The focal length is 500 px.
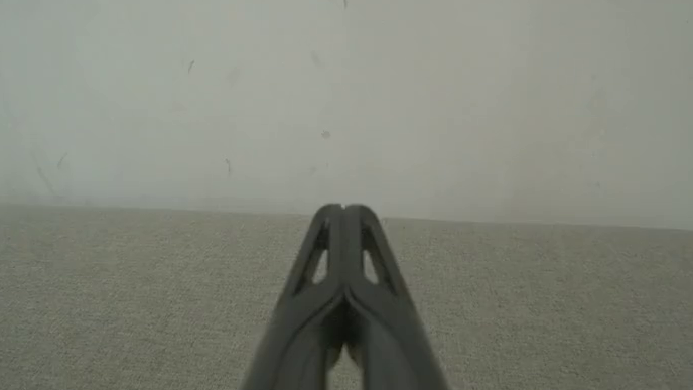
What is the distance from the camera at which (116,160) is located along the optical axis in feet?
2.101

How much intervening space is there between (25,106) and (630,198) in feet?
2.442

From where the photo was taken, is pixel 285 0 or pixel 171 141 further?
pixel 171 141

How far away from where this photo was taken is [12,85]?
600mm

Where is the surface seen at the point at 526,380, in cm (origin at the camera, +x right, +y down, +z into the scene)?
(10.5, 10.9, 29.8)

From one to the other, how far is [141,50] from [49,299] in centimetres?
30.8

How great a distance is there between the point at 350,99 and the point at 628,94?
0.295 metres

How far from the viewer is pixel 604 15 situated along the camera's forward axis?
472mm

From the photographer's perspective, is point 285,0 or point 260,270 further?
point 285,0

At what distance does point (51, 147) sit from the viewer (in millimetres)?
642

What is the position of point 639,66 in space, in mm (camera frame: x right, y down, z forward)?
(299, -131, 494)

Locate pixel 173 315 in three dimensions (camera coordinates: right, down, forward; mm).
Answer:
(-119, 83, 347)

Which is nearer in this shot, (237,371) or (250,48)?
(237,371)

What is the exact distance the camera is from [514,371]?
304 mm

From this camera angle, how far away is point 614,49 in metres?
0.489

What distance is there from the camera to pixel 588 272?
0.401 m

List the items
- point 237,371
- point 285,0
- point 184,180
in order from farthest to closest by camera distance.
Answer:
point 184,180 → point 285,0 → point 237,371

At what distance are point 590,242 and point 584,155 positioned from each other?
0.471 ft

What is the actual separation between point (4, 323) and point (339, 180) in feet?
1.208

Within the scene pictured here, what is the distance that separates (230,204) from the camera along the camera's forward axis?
651 mm

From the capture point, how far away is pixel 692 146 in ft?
1.742

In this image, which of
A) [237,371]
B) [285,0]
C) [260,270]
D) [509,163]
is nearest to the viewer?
[237,371]

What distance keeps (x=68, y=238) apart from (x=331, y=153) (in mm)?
288
